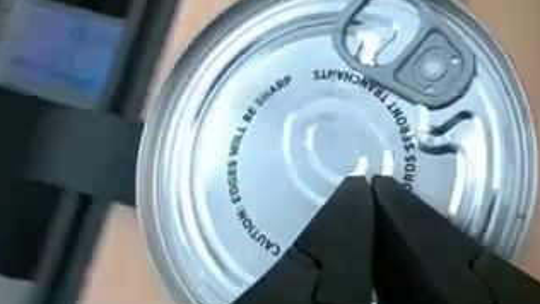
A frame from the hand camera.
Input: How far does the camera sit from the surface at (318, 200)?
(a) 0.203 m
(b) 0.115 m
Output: (b)
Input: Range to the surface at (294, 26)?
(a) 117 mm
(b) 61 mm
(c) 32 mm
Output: (a)
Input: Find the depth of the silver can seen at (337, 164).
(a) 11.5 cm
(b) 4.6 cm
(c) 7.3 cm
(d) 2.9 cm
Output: (a)
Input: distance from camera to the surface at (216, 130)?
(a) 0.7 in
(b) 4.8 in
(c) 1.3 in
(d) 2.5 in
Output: (b)
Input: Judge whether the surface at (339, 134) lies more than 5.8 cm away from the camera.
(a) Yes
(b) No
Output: (a)
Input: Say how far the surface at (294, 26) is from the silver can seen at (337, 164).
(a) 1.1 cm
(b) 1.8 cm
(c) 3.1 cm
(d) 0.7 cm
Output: (c)
